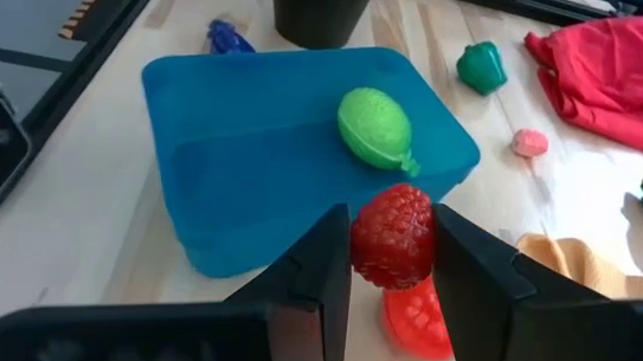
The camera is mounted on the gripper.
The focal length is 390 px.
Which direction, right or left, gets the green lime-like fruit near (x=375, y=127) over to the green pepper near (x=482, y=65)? Right.
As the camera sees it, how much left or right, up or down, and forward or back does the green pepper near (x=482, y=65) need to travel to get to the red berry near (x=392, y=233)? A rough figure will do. Left by 118mm / down by 112mm / back by 304mm.
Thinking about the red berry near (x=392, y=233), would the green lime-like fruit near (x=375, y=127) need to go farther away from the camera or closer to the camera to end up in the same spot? Closer.
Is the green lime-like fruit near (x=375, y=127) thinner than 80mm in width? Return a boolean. True
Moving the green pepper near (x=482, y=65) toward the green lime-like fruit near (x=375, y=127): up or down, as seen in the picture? Down.
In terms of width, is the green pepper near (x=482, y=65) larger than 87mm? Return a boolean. False
